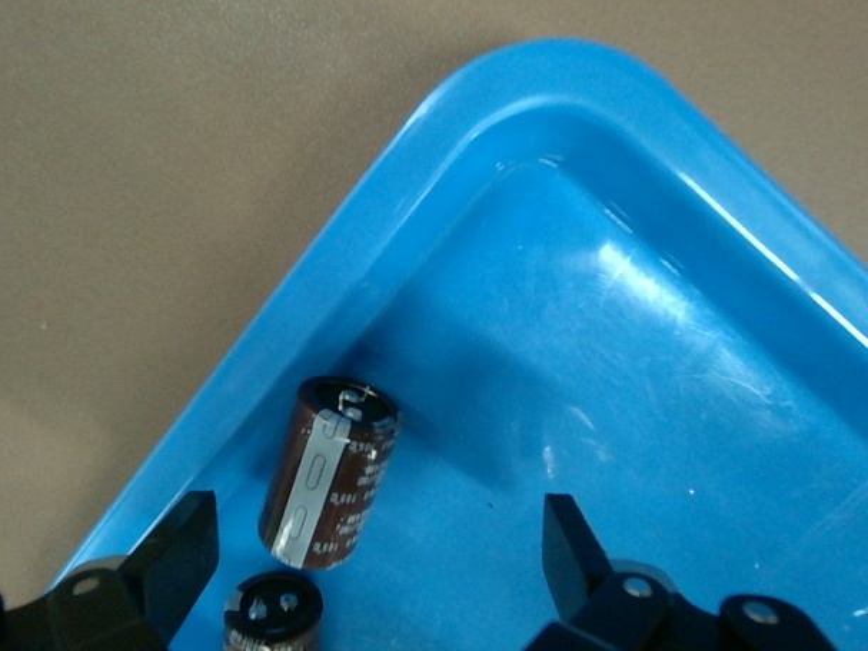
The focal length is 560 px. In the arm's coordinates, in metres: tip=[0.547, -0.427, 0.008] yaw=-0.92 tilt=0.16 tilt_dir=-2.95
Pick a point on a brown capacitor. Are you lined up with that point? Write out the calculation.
Brown capacitor: pixel (329, 472)
Going straight down, the gripper lands at: (384, 502)
Offset right in the picture ≈ -0.010 m
Offset up in the picture ≈ 0.026 m
Picture right, in the arm's axes = (cos(yaw), sin(yaw)) = (cos(-0.92), sin(-0.92)) = (0.606, -0.796)
Picture up, in the arm's axes = (-sin(yaw), cos(yaw)) = (0.796, 0.606)
Move = offset right × picture right + offset up × picture up = -0.010 × (0.606, -0.796) + 0.026 × (0.796, 0.606) = (0.015, 0.024) m
New position = tip + move = (0.547, -0.427) + (0.015, 0.024) = (0.562, -0.403) m
Length of the move = √(0.015² + 0.024²) = 0.028 m
Lined up (within 0.02 m)? 0.028 ≥ 0.02, so no
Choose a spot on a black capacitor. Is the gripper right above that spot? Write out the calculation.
Black capacitor: pixel (273, 617)
Going straight down, the gripper lands at: (384, 502)
Offset right in the picture ≈ -0.033 m
Offset up in the picture ≈ -0.030 m
Picture right, in the arm's axes = (cos(yaw), sin(yaw)) = (cos(-0.92), sin(-0.92)) = (0.606, -0.796)
Picture up, in the arm's axes = (-sin(yaw), cos(yaw)) = (0.796, 0.606)
Move = offset right × picture right + offset up × picture up = -0.033 × (0.606, -0.796) + (-0.030) × (0.796, 0.606) = (-0.044, 0.008) m
New position = tip + move = (0.547, -0.427) + (-0.044, 0.008) = (0.503, -0.419) m
Length of the move = √((-0.044)² + 0.008²) = 0.045 m
Lined up (within 0.02 m)? 0.045 ≥ 0.02, so no
